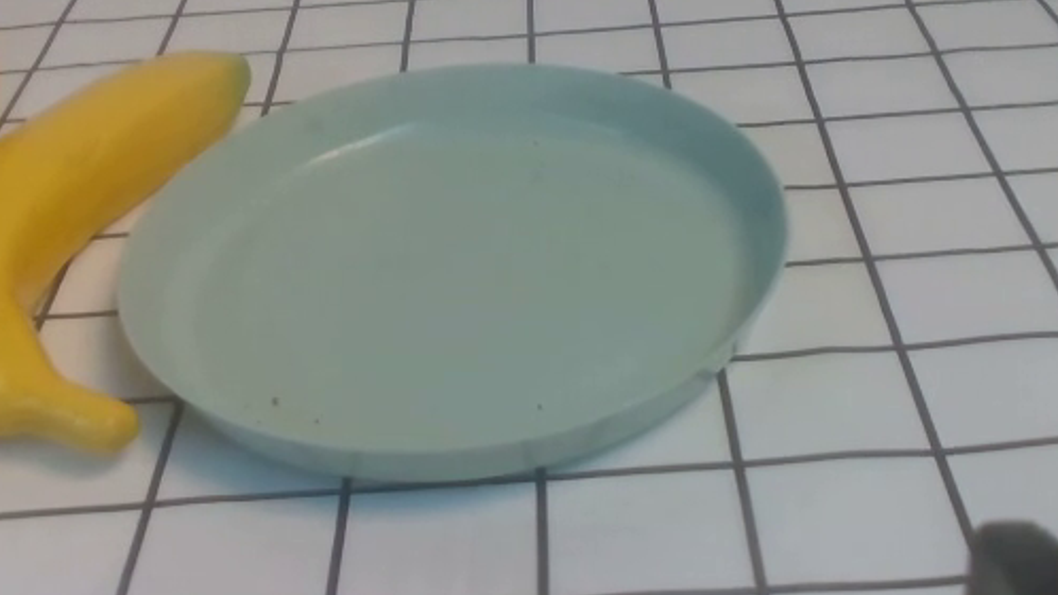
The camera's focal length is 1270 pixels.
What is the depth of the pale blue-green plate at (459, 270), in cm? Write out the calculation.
Real span: about 18.0 cm
Edges: (122, 273), (776, 273)
Span in pixels = 776 - 122 = 654 px
Depth = focal length * real span / span in pixels = 1270 * 18.0 / 654 = 35.0 cm
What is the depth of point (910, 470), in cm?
31.1
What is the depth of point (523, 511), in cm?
30.4
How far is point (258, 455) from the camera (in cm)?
31.9
